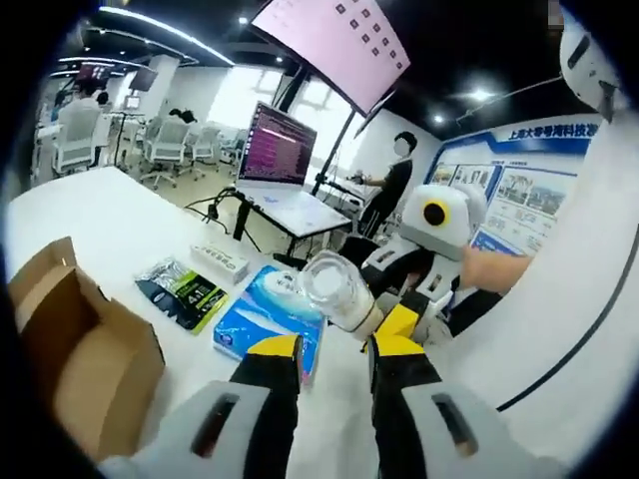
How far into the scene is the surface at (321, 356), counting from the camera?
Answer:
approx. 313 mm
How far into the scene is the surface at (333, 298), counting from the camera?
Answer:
approx. 108 mm
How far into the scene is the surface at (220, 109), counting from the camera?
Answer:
approx. 3735 mm
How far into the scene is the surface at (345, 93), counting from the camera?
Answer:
approx. 599 mm
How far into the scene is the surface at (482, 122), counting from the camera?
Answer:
approx. 2138 mm
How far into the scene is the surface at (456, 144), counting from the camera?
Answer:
approx. 2999 mm
